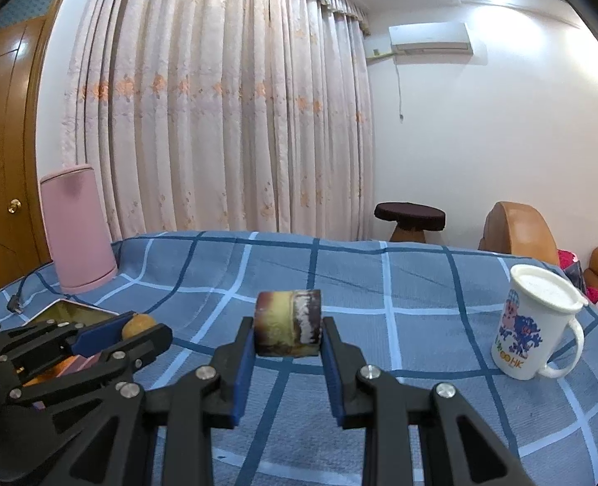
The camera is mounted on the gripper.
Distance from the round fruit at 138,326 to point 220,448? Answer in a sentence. My estimate is 0.104 m.
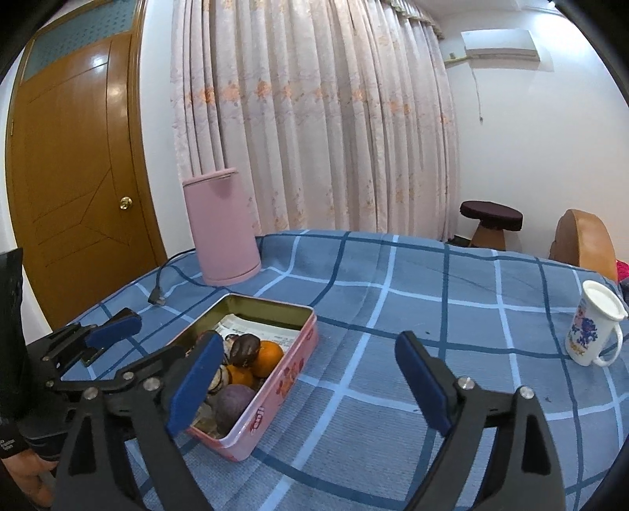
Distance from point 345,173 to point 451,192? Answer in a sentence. My estimate is 1.412 m.
